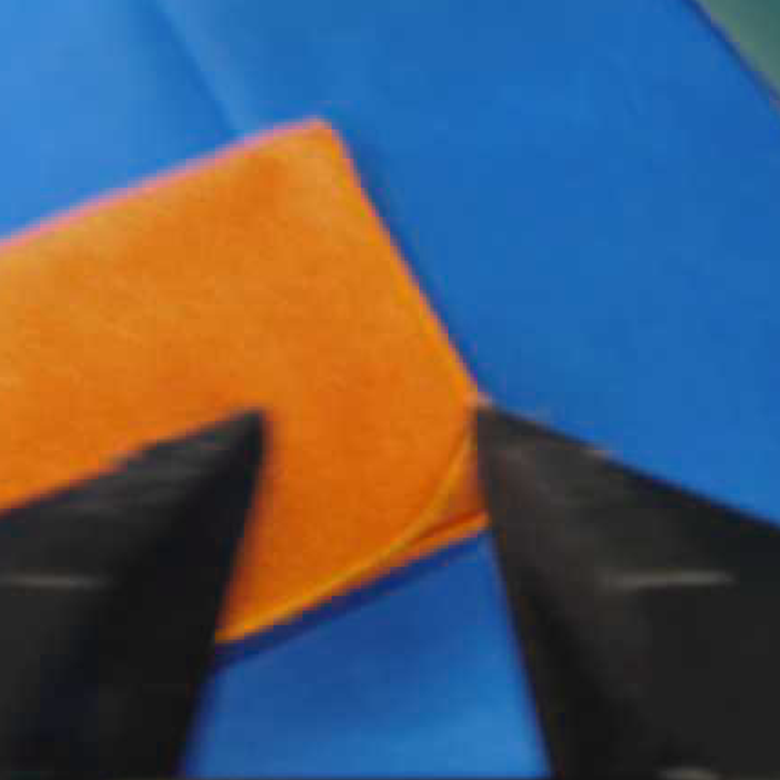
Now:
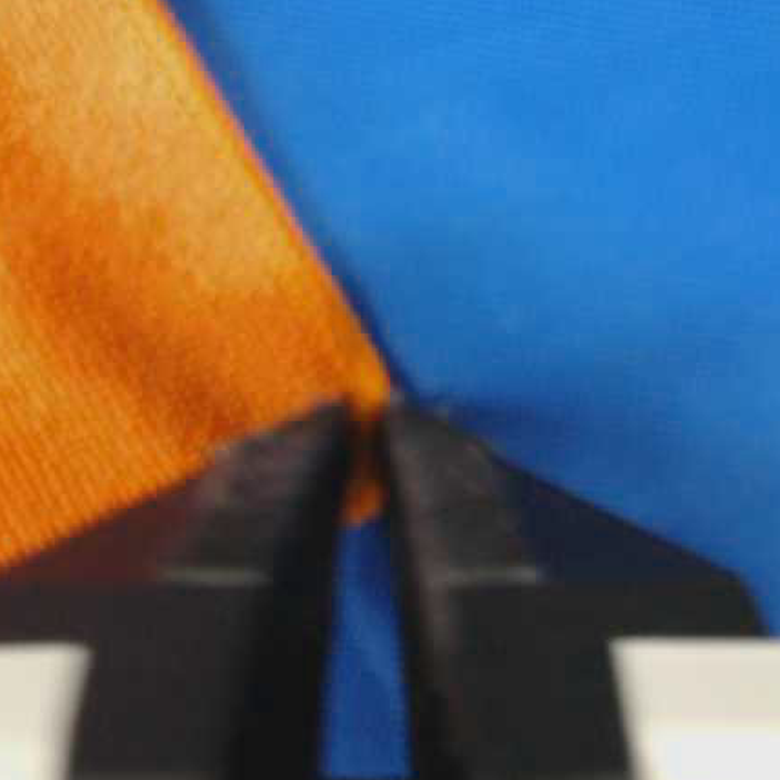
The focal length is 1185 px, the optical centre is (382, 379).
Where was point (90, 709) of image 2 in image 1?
on the gripper
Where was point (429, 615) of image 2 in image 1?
on the gripper
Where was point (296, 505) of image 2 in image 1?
on the gripper
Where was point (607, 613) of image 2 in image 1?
on the gripper
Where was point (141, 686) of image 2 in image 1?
on the gripper
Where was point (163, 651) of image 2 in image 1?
on the gripper
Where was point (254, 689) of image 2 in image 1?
on the gripper
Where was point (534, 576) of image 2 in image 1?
on the gripper
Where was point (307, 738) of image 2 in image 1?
on the gripper
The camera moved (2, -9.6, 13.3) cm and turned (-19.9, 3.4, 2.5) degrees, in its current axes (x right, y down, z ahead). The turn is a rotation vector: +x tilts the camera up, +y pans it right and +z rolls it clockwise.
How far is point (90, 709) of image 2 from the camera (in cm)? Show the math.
Match in image 1: it moves with the camera, so can't triangulate
Depth ≈ 7.7 cm
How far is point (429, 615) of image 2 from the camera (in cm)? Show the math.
Match in image 1: it moves with the camera, so can't triangulate
Depth ≈ 9.3 cm
